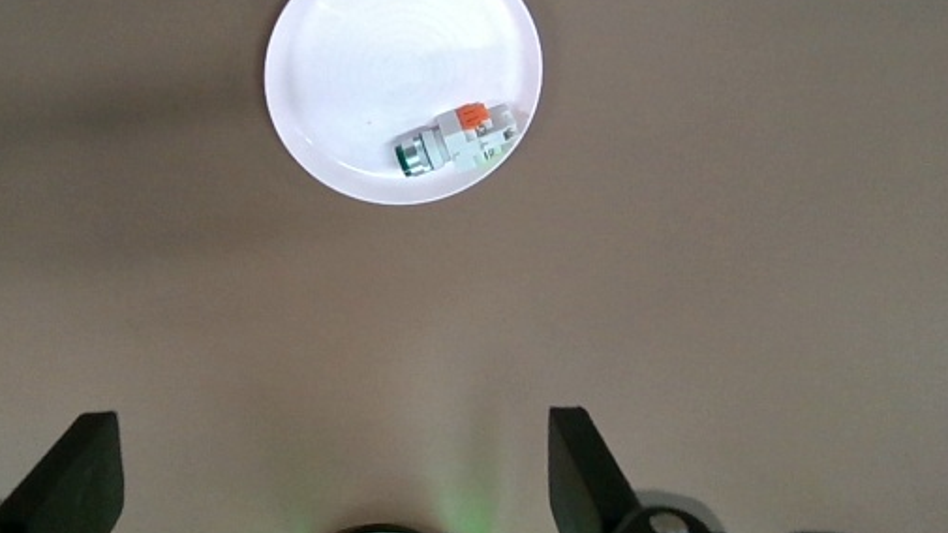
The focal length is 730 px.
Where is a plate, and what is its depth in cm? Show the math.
Location: (406, 32)
Endpoints: (265, 72), (541, 72)
Size in pixels = 541 - 265 = 276 px
Physical size ≈ 18.5 cm
Depth = focal length · physical size / size in pixels = 730 · 18.5 / 276 = 48.9 cm
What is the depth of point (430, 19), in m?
0.48
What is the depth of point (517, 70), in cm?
49.5
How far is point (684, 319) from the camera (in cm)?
60.6
